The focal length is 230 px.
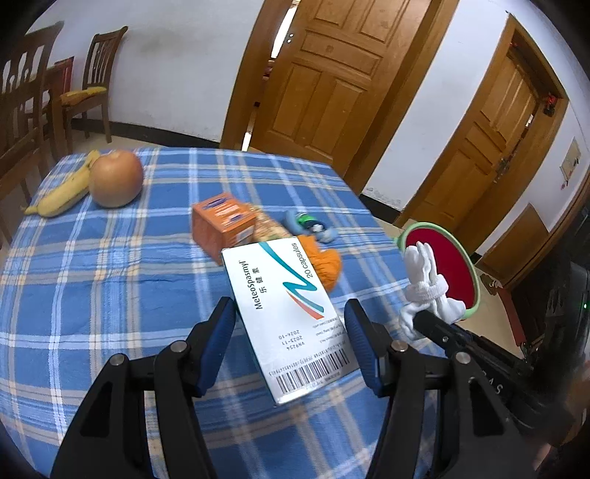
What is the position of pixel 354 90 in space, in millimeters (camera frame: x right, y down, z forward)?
(412, -1002, 1200)

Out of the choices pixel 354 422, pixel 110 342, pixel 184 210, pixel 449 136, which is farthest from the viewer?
pixel 449 136

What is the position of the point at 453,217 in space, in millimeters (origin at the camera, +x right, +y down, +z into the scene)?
(1548, -246, 1763)

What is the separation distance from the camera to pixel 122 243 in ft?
0.609

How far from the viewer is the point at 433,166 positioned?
4.040 feet

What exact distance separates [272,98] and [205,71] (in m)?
0.559

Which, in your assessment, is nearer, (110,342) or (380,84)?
(110,342)

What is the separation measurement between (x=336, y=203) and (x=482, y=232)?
198.2 cm

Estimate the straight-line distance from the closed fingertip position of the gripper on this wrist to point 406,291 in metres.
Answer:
0.112

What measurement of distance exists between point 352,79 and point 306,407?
1.615 metres

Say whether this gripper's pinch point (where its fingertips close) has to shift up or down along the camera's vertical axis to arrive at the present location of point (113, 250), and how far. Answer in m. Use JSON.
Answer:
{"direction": "up", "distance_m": 0.028}

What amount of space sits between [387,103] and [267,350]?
1.496 meters

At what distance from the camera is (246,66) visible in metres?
0.966

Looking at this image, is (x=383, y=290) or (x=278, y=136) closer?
(x=383, y=290)

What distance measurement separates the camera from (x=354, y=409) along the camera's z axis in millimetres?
153

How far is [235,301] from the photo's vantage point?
11.3 centimetres

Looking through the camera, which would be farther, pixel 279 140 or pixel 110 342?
pixel 279 140

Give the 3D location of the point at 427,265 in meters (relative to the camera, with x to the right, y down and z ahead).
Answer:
(0.115, 0.018, 0.168)

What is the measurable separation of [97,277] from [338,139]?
62.82 inches

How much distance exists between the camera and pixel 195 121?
122.7cm

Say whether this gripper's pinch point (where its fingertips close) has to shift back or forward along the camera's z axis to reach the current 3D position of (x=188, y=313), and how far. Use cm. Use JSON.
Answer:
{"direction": "forward", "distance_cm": 4.0}

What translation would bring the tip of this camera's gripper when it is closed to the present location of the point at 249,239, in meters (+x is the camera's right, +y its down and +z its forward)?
(-0.043, -0.039, 0.097)

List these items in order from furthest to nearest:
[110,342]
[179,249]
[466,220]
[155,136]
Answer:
[466,220]
[155,136]
[179,249]
[110,342]

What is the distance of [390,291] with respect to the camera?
0.895ft

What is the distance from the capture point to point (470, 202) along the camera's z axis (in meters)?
1.616

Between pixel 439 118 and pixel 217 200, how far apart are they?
1.439 m

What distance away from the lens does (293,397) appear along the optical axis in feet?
0.284
